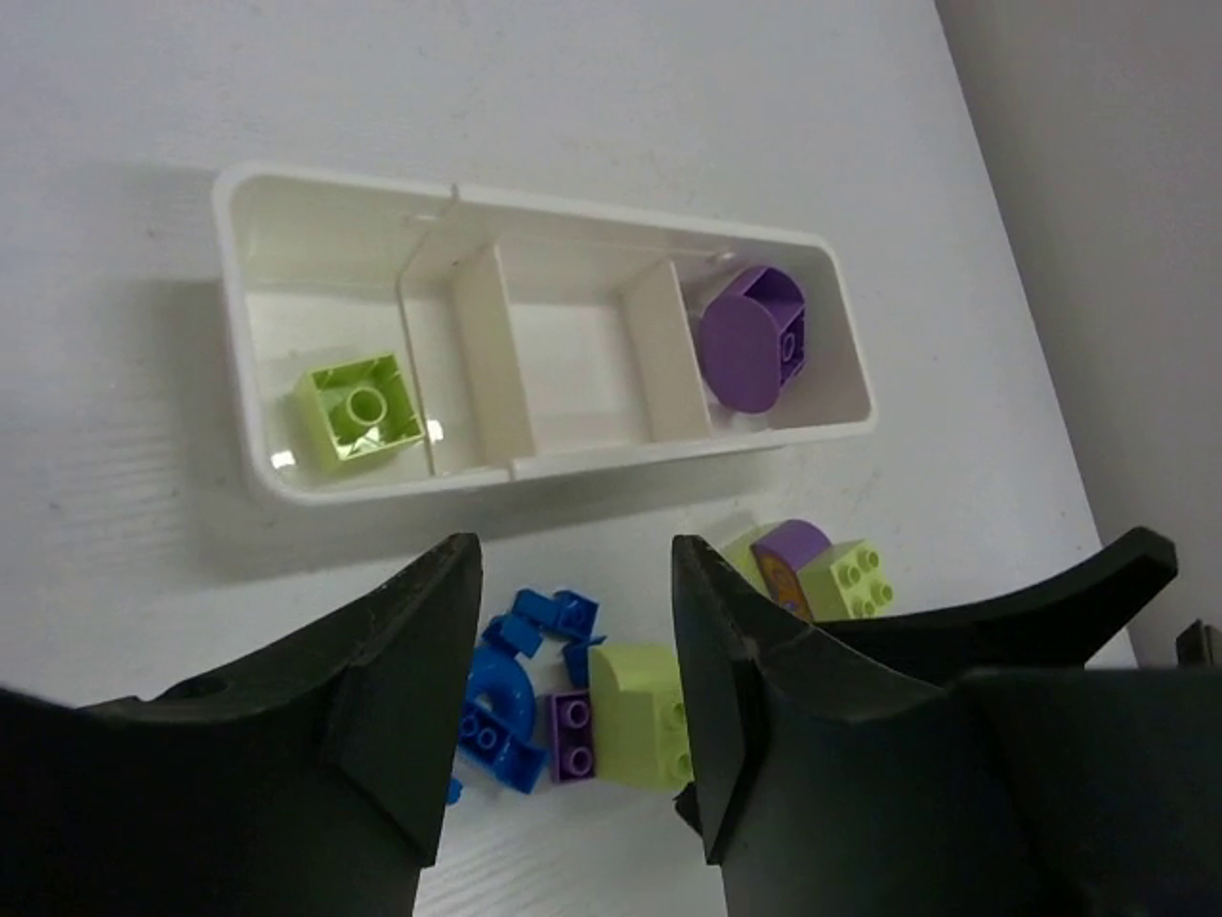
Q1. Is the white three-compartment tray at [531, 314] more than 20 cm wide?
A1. Nope

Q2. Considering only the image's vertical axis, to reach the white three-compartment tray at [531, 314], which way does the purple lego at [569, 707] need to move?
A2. Up

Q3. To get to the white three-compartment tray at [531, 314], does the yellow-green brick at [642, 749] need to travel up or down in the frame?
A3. Up

